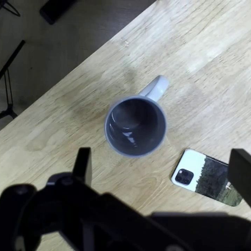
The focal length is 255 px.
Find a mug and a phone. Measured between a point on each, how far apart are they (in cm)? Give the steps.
Mug: pixel (135, 126), depth ~ 46.5 cm
Phone: pixel (204, 177), depth ~ 48.9 cm
Difference in the image plane ~ 16.6 cm
Depth difference = 48.9 - 46.5 = 2.4 cm
Total distance = sqrt(difference in the image plane**2 + depth difference**2) = sqrt(16.6**2 + 2.4**2) = 16.8 cm
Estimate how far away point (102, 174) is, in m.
0.490
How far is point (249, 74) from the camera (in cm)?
45.8
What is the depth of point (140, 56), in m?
0.445
